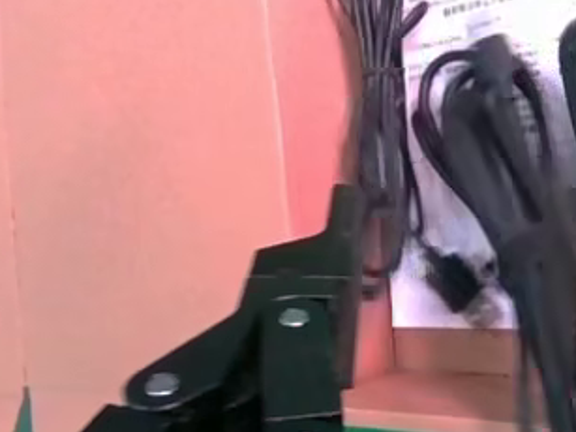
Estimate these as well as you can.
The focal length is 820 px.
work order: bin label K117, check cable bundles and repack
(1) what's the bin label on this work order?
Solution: K117
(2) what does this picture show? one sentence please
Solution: a black gripper is held over a cardboard box with bundled black cables inside it.
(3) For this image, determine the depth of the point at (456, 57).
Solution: 28.1 centimeters
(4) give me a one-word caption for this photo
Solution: cables
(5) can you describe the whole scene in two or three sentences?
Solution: a black gripper with silver fasteners reaches in from the bottom of the view, over pinkish-tan cardboard. to the right, coiled black cables lie in a box on top of a white sheet with some print on it. a bit of green shows along the bottom edge, and the image is somewhat blurry.
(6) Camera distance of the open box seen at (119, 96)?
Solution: 36.7 centimeters
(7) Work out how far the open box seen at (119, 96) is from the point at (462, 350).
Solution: 18.3 centimeters
